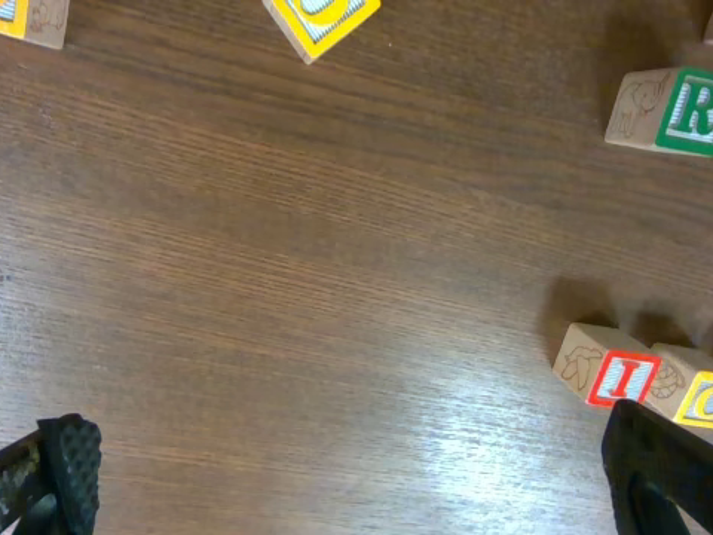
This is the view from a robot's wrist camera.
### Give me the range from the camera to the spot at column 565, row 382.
Around 24.9 cm

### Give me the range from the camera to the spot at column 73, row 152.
Around 19.1 cm

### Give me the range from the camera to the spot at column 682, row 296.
Around 25.6 cm

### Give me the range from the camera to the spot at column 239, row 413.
Around 24.1 cm

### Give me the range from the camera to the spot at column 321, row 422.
Around 24.9 cm

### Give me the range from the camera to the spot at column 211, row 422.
Around 24.0 cm

